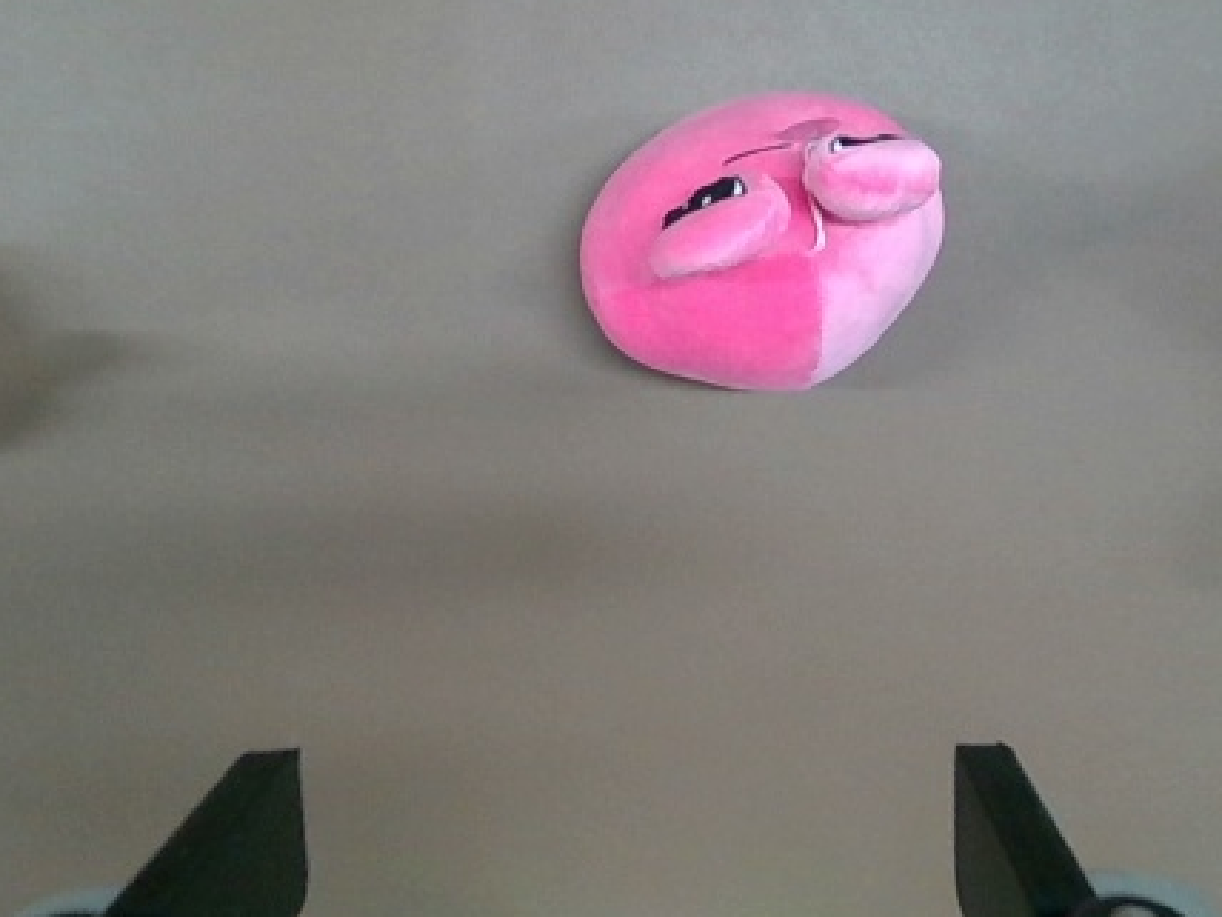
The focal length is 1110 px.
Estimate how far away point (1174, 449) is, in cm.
66.9
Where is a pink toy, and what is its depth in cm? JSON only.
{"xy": [758, 244], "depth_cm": 47.3}
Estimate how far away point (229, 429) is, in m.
0.656
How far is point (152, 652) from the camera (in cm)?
67.7
